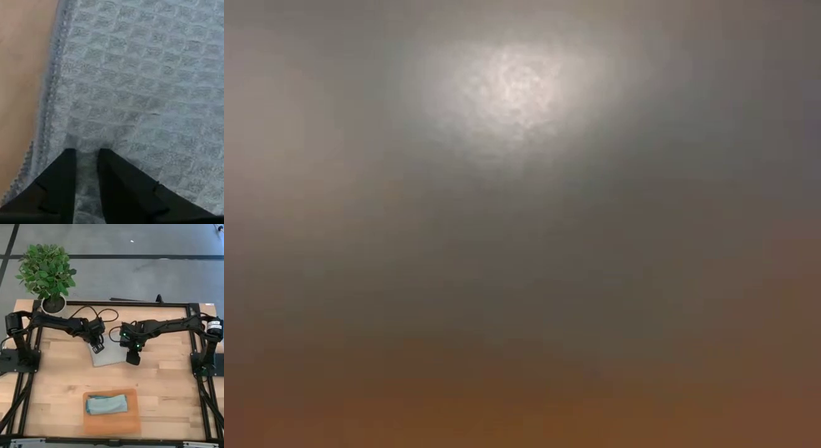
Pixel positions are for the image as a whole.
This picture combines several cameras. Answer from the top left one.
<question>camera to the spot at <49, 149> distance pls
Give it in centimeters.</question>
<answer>Somewhere near 10.3cm.</answer>
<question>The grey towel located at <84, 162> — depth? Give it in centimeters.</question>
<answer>Roughly 10.7cm from the viewpoint.</answer>
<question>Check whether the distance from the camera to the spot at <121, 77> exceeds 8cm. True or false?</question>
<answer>True</answer>
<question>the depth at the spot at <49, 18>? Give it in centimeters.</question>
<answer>It's about 10.9cm away.</answer>
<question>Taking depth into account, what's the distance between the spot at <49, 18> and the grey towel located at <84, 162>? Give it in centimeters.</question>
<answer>The distance is about 6.2cm.</answer>
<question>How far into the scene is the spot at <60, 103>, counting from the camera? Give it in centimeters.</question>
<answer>10.5cm.</answer>
